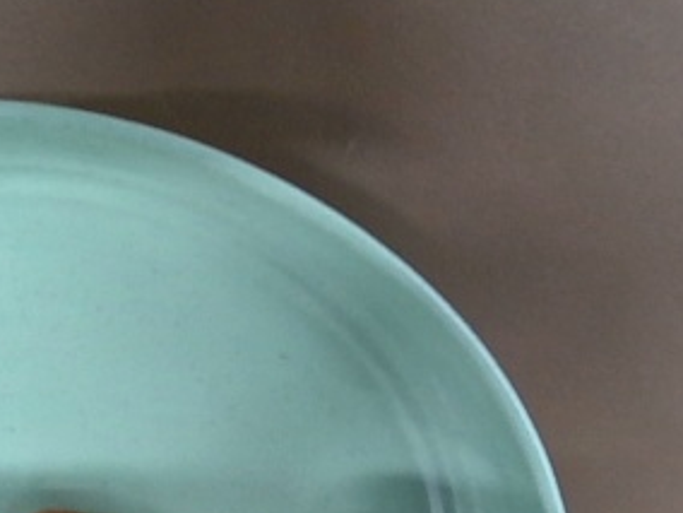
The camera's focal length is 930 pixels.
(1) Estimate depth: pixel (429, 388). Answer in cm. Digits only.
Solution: 16.4
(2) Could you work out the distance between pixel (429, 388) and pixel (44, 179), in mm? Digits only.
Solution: 74
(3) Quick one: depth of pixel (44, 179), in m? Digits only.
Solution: 0.152
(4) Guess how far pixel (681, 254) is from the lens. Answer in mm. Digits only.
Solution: 172
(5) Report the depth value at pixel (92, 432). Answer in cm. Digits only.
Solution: 17.1
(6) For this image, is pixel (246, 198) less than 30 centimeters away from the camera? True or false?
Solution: true
